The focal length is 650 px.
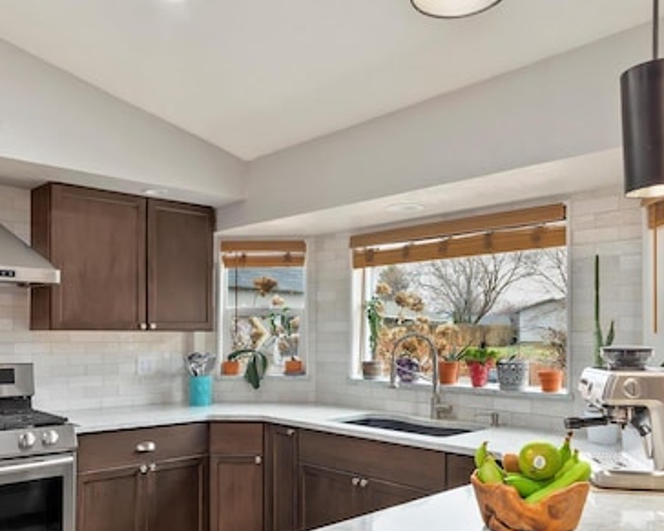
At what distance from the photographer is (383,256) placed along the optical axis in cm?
381

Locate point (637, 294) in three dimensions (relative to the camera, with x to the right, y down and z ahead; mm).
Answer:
(1296, 132, 2800)

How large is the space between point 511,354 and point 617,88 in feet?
4.94

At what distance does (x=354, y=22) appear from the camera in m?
2.47

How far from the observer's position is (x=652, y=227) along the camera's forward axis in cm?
272

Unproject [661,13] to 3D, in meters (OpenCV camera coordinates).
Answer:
(1.03, -0.78, 2.15)

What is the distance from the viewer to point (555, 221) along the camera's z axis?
3.09 m

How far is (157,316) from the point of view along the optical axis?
11.9 feet

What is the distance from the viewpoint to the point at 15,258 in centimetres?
301

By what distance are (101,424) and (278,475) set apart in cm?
96

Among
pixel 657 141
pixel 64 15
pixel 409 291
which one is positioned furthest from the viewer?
pixel 409 291

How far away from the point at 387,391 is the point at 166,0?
2306 mm

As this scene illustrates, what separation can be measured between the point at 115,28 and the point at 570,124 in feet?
6.04

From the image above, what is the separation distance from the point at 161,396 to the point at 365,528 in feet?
8.90

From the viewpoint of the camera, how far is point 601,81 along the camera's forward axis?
2306 millimetres

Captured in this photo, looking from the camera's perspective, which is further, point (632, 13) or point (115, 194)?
point (115, 194)

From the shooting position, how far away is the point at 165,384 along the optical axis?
3.92 metres

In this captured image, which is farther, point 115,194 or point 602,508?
point 115,194

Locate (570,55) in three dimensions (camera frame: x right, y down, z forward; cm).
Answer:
(84, -74, 240)

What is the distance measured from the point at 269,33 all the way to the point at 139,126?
106cm

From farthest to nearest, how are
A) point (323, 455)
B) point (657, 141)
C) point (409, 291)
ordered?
point (409, 291), point (323, 455), point (657, 141)

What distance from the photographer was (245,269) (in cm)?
419

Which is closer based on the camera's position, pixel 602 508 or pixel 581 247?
pixel 602 508
